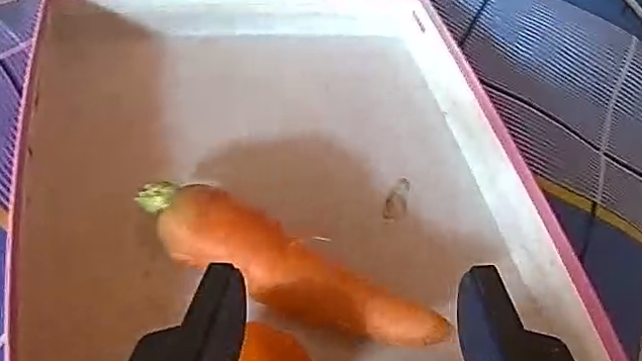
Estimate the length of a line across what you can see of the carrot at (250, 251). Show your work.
Physical size: about 10.8 cm
Edge pixels: (139, 194), (431, 343)
Size in pixels = sqrt((431 - 139)^2 + (343 - 194)^2) = 328 px
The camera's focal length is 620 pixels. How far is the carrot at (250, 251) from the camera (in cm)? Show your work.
Distance = focal length * physical size / size in pixels = 620 * 10.8 / 328 = 20.4 cm
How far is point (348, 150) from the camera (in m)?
0.26
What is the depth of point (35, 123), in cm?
21.3
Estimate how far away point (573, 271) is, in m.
0.21
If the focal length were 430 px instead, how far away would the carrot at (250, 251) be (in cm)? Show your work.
Distance = focal length * physical size / size in pixels = 430 * 10.8 / 328 = 14.2 cm
